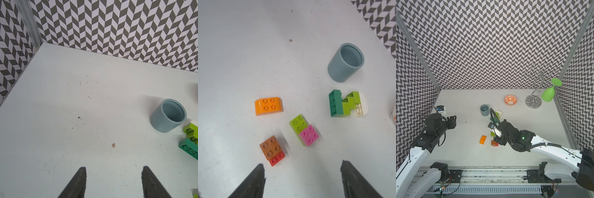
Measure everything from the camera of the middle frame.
- end effector tip to the orange brick near (268, 105) distance: 17.8 cm
